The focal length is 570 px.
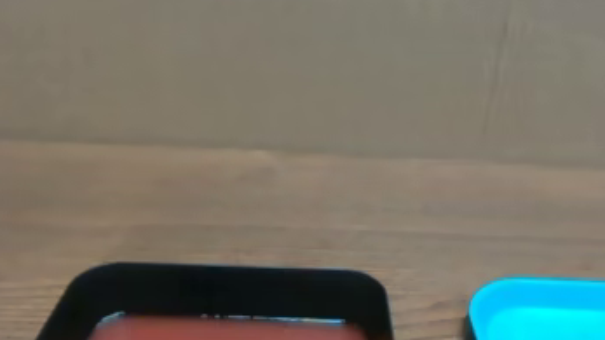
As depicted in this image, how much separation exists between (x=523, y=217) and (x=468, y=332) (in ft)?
0.596

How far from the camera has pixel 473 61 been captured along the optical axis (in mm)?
588

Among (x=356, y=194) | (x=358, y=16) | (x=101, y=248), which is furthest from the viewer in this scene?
(x=358, y=16)

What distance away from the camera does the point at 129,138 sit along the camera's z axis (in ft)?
2.108

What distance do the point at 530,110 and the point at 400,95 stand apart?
140 mm

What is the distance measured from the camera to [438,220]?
1.619 ft

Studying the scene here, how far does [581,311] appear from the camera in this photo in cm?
37.6

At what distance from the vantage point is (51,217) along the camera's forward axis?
1.587ft

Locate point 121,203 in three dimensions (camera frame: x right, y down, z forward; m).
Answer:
(-0.162, 0.030, 0.510)

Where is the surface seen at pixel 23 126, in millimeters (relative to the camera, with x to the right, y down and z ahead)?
(-312, -48, 646)

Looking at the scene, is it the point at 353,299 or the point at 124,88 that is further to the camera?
the point at 124,88

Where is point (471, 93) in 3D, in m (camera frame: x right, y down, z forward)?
(0.178, -0.080, 0.601)

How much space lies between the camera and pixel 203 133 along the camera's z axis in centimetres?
63.5

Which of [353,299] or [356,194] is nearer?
[353,299]

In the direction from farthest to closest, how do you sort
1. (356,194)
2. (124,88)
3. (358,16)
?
(124,88) → (358,16) → (356,194)

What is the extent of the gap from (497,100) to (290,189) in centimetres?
24.3

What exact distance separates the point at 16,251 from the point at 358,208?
282 mm

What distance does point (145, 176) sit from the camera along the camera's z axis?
56.0cm

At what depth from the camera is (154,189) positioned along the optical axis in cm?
53.7

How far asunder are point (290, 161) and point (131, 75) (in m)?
0.191

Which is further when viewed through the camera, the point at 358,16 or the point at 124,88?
the point at 124,88

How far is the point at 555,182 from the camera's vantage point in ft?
1.872

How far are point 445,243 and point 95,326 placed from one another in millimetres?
274
